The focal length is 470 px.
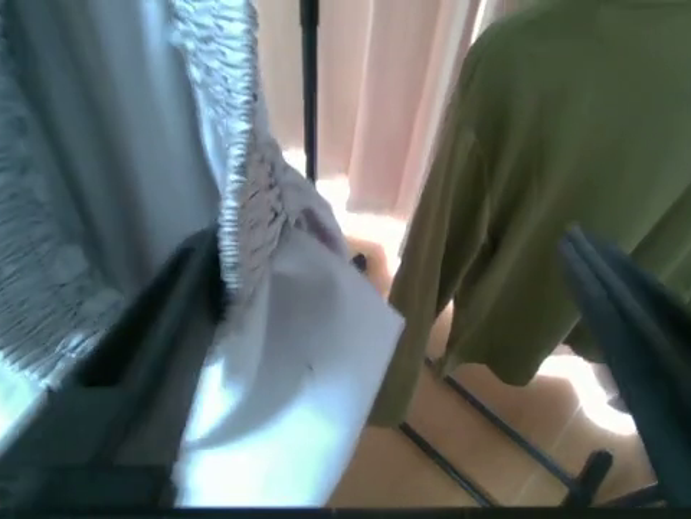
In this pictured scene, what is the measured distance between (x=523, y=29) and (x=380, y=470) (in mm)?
828

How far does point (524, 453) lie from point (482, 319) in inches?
21.29

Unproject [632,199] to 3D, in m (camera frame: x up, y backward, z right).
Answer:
(0.052, -0.399, 0.252)

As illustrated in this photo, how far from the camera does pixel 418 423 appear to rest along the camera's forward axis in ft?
3.160

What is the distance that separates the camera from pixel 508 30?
321 millimetres

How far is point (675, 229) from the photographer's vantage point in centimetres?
44.6

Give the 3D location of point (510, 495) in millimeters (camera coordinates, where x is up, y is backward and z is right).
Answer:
(-460, -899, 323)

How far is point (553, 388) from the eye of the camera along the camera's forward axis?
1.007m

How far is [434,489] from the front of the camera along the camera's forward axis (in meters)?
0.900

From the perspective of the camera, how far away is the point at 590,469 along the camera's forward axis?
3.048 ft

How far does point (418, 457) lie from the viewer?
928 mm

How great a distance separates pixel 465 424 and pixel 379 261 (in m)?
0.412

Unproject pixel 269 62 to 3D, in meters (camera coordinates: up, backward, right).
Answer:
(0.398, -0.951, -0.151)

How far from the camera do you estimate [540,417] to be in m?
0.976

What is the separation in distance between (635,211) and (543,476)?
712 millimetres

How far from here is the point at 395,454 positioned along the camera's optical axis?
36.58 inches
